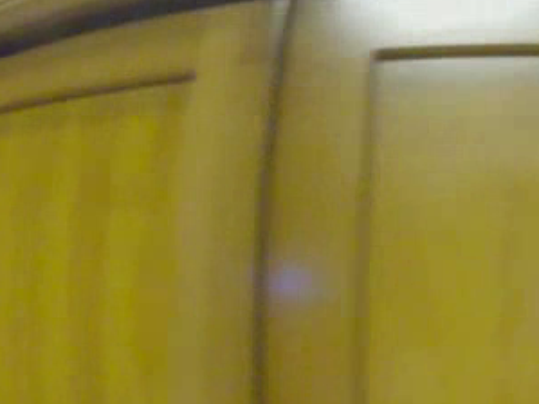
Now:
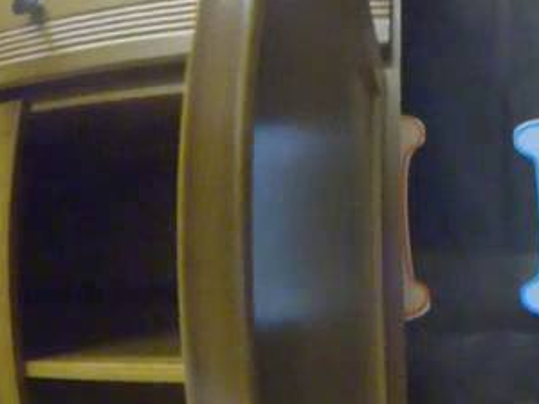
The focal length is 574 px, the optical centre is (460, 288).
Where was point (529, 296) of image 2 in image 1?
out of view
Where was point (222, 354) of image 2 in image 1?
moved
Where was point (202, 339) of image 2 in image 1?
moved
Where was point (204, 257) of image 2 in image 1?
moved
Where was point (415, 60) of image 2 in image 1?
out of view
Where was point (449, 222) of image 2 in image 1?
out of view
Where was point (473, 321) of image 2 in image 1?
out of view
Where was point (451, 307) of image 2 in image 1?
out of view
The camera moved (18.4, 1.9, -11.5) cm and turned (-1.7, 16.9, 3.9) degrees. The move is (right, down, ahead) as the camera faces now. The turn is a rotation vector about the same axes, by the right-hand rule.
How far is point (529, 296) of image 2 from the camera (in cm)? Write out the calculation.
Same point in image 1: out of view, so can't triangulate
Depth by eye ~ 72.8 cm
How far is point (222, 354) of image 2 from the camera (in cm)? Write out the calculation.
Same point in image 1: it moved, so can't triangulate
Depth by eye ~ 10.0 cm
